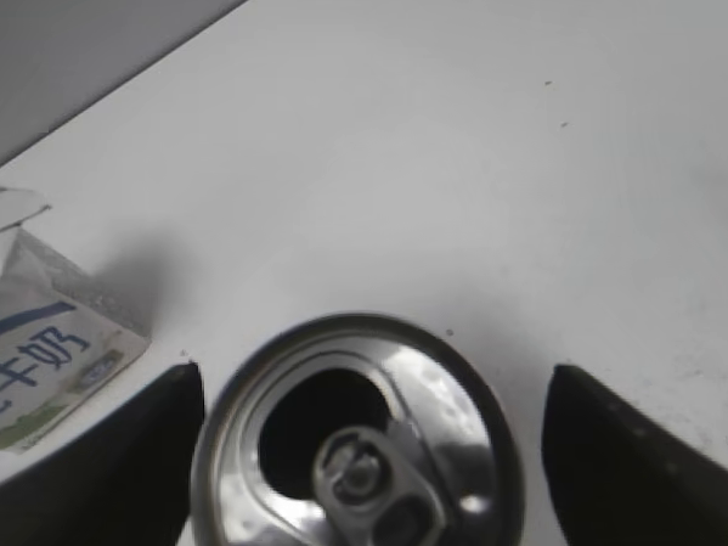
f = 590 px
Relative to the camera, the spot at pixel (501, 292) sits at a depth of 0.25 meters.
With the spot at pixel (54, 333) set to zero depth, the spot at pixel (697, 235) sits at 0.06 meters.
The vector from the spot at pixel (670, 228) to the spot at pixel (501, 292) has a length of 0.08 meters.
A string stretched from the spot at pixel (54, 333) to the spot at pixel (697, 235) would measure 0.25 meters.
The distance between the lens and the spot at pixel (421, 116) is 0.27 meters.
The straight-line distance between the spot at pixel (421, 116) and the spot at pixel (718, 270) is 0.14 meters.
